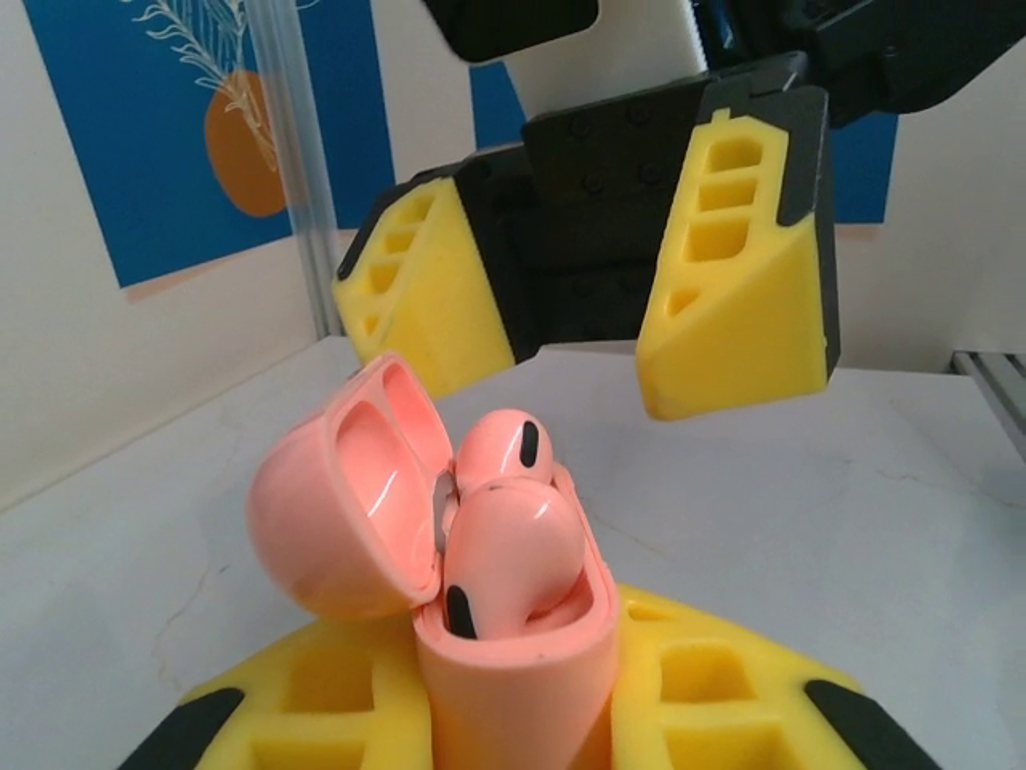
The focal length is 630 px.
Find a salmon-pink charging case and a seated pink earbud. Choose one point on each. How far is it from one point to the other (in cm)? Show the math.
Salmon-pink charging case: at (340, 506), depth: about 5.3 cm
Seated pink earbud: at (515, 549), depth: about 6.2 cm
Difference across the image: about 1.6 cm
Depth difference = 6.2 - 5.3 = 0.9 cm
Total distance = sqrt(difference across the image^2 + depth difference^2) = sqrt(1.6^2 + 0.9^2) = 1.8 cm
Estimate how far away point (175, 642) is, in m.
0.34
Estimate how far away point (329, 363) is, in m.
0.72
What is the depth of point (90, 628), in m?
0.35
